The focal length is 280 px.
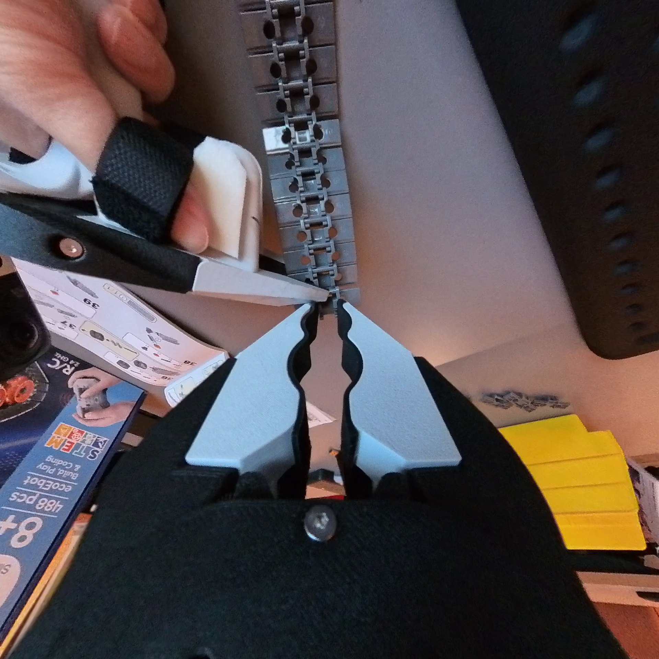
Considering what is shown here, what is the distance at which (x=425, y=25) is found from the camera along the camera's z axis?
0.12 metres

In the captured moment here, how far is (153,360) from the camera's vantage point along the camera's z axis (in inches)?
11.65

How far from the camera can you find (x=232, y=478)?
62mm

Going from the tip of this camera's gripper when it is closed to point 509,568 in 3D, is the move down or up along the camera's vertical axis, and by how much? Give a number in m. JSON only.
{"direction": "down", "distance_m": 0.053}

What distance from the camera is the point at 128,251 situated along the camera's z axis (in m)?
0.10

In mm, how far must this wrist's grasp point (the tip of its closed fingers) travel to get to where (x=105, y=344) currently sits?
271

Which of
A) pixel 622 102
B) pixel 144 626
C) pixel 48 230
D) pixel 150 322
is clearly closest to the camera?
pixel 144 626

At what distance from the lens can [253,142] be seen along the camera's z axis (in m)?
0.15

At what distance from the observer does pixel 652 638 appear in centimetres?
152.1

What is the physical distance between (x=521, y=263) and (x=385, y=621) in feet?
0.70

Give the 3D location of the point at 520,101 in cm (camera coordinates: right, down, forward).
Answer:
(8.2, -9.8, 11.8)

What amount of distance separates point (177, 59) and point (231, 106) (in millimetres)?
27

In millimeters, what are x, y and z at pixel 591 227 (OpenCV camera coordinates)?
(141, -55, 149)

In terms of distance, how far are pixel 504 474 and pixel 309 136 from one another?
151 mm

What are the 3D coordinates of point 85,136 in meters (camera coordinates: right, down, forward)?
(-0.075, -0.060, 0.085)

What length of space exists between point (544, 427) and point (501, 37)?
371 millimetres

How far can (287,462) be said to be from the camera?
7.3 cm

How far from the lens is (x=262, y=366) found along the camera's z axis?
3.61 inches

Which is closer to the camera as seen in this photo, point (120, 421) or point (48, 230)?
point (48, 230)

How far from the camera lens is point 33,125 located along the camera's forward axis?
3.78 inches

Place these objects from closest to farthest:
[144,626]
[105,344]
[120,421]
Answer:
[144,626] → [105,344] → [120,421]

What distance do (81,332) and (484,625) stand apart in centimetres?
36.5

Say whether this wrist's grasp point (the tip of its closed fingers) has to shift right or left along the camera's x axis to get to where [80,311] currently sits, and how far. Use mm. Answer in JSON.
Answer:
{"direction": "left", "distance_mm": 230}

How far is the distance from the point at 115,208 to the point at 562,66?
172 mm

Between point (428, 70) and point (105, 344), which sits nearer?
point (428, 70)

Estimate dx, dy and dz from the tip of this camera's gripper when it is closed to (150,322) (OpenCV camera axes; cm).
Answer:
(-16.6, 0.8, 10.3)

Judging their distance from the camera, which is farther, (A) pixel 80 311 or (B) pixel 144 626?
(A) pixel 80 311
